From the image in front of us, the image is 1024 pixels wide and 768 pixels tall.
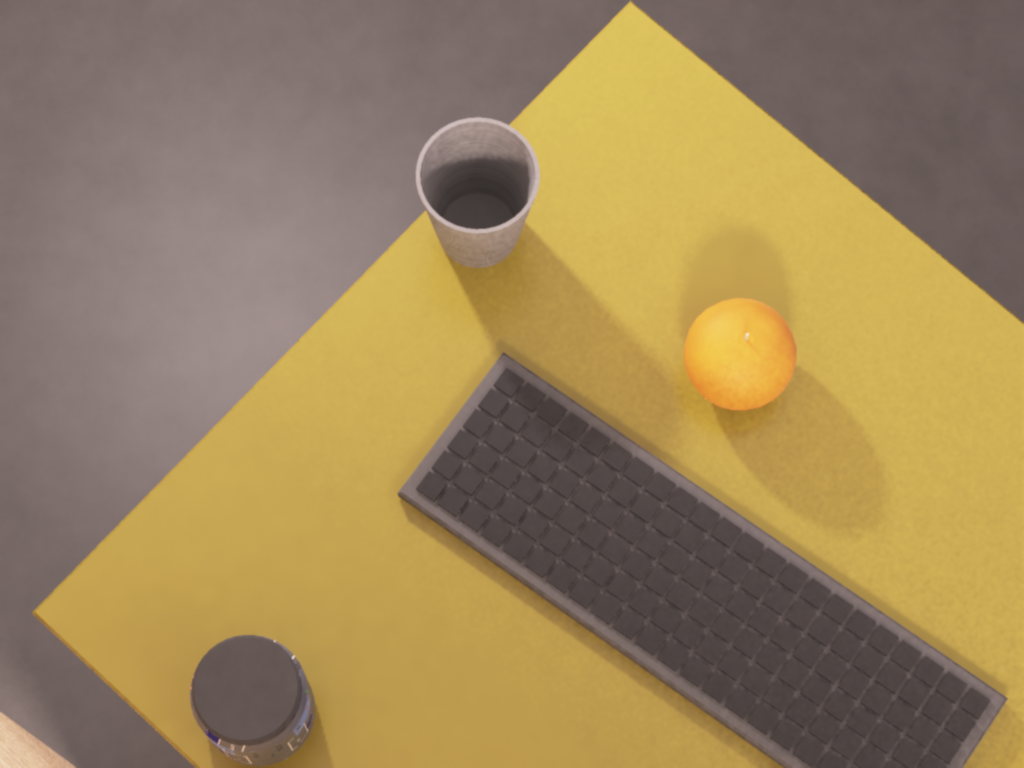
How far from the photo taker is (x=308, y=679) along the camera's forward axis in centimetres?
162.4

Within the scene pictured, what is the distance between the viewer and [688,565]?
1.636 metres

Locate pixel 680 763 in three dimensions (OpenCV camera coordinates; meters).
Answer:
(0.118, 0.265, 1.611)

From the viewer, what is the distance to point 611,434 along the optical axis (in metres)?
1.663

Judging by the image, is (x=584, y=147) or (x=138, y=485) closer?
(x=584, y=147)

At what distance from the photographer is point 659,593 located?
5.339ft

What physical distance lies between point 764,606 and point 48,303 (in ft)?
3.788

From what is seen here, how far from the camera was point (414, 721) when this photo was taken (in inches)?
63.65

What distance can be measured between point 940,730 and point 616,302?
387 mm

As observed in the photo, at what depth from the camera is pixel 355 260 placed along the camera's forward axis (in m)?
2.544

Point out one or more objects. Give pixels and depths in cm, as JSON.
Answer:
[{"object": "jar", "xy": [253, 700], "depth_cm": 151.6}]

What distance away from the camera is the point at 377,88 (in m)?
2.602

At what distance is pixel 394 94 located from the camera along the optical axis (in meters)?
2.600

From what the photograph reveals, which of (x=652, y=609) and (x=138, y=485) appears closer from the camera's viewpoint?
(x=652, y=609)

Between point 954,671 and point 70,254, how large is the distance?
1.267 metres

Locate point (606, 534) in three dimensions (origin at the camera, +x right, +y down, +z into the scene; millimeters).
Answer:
(67, 107, 1639)

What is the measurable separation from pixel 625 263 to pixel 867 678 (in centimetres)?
35.3

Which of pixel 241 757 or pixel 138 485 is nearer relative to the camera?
pixel 241 757
